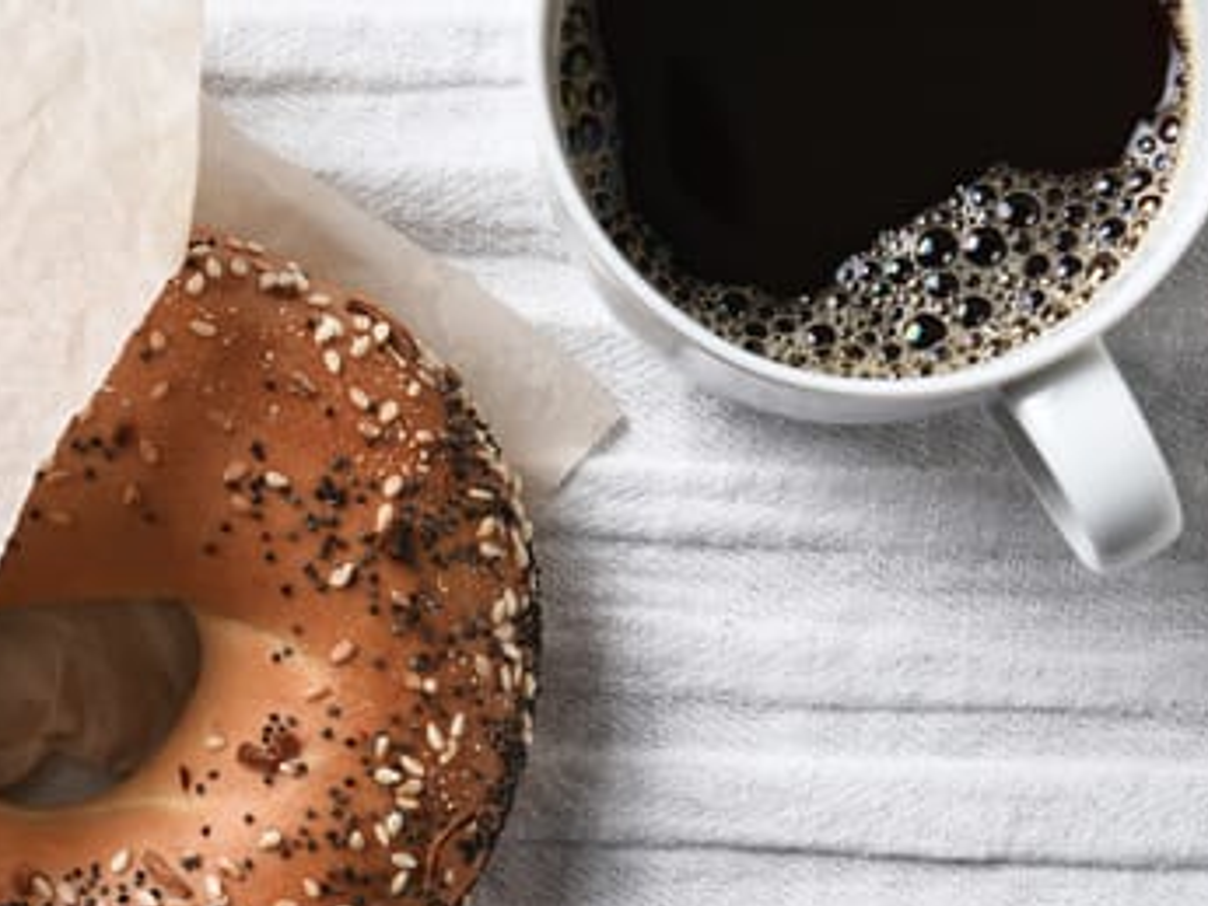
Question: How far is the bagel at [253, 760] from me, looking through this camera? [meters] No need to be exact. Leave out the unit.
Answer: 0.48

